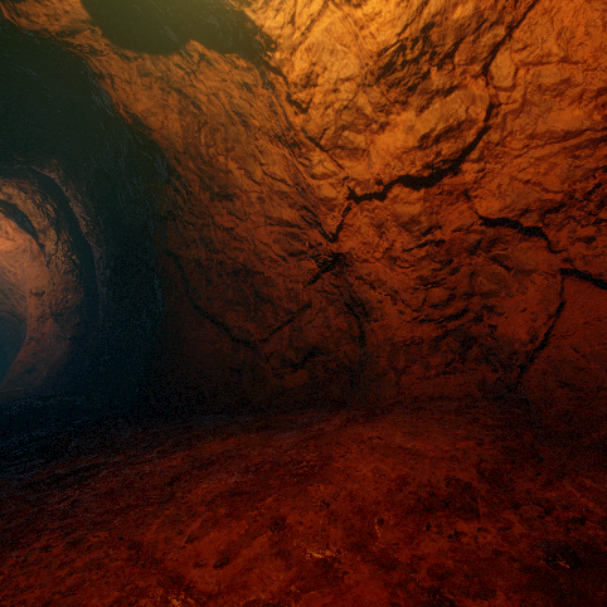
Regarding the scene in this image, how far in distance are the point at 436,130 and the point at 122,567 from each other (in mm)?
4046

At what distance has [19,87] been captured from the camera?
627 cm

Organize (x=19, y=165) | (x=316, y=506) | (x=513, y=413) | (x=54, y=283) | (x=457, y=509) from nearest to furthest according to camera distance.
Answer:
(x=457, y=509) → (x=316, y=506) → (x=513, y=413) → (x=19, y=165) → (x=54, y=283)

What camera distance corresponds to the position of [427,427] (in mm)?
3109

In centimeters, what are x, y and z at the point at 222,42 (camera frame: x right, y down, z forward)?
(-82, -263, 437)

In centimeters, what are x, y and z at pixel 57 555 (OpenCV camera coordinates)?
(-144, 148, 224)

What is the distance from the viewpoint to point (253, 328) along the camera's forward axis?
5540 millimetres

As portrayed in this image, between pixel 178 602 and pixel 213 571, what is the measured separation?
23 cm

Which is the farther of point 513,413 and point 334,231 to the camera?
point 334,231

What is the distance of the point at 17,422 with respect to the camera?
6.13 metres

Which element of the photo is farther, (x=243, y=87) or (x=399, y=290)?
(x=243, y=87)

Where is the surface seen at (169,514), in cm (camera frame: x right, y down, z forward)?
(-88, 140, 255)

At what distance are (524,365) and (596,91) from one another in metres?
2.11

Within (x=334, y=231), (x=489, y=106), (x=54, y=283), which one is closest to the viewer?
(x=489, y=106)

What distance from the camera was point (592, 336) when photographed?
3.07 metres

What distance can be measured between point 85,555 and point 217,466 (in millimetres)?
1126

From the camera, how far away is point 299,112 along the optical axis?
4143 millimetres

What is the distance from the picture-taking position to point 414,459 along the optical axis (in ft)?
8.62

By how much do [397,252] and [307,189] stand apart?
49.3 inches

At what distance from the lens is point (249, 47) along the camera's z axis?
13.7 feet

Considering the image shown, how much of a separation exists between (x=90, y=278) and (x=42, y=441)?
17.2ft

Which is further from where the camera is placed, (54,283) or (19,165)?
(54,283)

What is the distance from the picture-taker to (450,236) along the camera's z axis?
3.98 m
